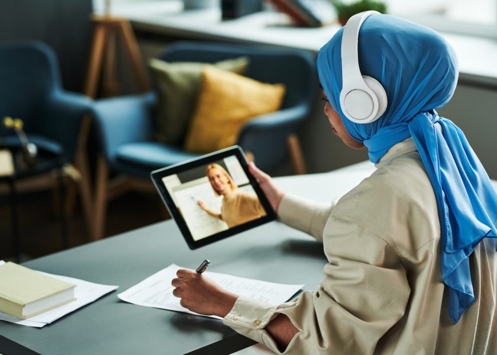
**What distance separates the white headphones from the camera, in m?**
1.89

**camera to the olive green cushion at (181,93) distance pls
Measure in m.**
4.03

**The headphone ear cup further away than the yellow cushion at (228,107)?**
nope

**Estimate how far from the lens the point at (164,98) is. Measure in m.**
4.06

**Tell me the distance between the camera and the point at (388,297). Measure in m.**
1.85

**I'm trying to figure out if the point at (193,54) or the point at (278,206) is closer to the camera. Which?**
point at (278,206)

